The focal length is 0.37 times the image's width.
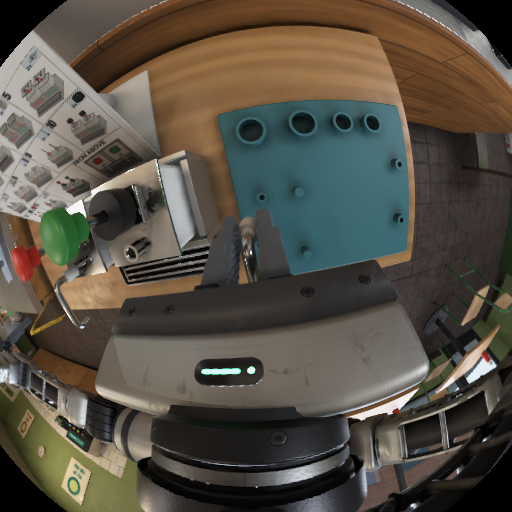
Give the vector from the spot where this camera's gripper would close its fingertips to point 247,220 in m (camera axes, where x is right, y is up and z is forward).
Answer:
(0.000, 0.001, -0.008)

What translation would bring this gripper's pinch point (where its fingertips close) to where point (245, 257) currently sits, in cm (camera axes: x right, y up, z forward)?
(0.0, -2.7, -3.3)

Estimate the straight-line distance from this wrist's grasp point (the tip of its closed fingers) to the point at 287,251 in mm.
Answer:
178

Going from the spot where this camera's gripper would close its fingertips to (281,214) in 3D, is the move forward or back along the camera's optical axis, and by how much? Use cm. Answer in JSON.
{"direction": "forward", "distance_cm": 14.3}

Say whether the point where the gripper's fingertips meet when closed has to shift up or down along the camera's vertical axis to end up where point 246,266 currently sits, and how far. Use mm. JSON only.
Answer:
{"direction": "down", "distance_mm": 33}

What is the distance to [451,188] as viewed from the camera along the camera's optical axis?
0.92 m

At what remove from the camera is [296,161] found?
0.26 m

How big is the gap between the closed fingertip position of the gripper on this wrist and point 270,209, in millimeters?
150

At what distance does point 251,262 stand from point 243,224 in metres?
0.03

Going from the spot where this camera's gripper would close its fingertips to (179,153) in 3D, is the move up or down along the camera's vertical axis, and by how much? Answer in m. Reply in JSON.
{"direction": "up", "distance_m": 0.093}

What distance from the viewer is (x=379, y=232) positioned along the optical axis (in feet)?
0.98

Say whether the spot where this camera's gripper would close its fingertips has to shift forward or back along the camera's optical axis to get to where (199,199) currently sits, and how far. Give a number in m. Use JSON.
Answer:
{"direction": "forward", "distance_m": 0.071}

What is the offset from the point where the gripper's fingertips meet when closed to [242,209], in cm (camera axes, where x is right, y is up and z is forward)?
(-1.5, 4.6, 14.1)

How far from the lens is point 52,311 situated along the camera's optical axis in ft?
5.39

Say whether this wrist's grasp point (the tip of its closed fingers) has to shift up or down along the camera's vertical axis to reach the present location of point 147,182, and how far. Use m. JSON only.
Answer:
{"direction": "up", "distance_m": 0.044}

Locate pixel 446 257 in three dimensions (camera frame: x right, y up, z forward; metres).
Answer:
(1.798, -0.014, 1.170)

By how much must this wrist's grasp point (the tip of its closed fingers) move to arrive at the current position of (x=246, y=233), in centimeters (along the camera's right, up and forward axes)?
(0.0, -1.1, -2.6)

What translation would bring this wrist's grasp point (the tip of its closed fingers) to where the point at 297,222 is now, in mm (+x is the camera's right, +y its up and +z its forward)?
(72, 27, 147)
